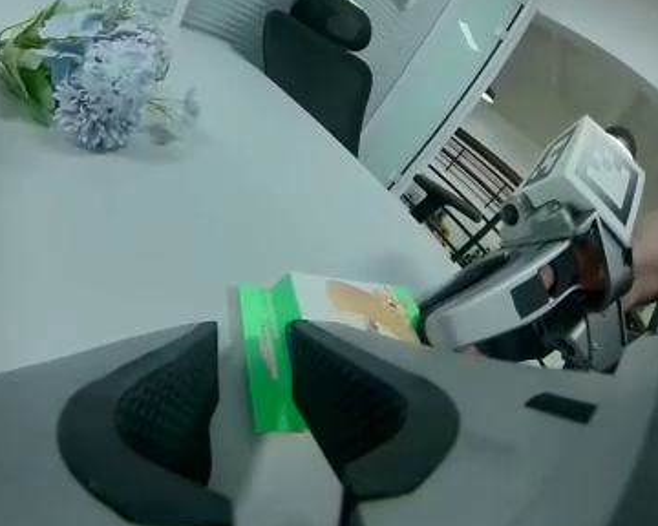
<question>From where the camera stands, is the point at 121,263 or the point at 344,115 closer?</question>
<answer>point at 121,263</answer>
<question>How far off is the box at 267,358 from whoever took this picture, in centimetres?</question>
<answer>13.2</answer>
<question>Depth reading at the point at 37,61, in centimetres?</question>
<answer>7.7</answer>
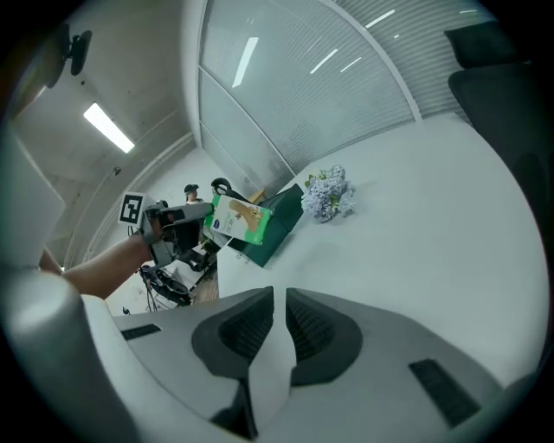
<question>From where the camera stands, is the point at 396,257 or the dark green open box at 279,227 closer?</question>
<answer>point at 396,257</answer>
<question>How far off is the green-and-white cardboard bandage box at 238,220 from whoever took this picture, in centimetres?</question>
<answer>25.2</answer>
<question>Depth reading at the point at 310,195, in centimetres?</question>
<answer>28.1</answer>
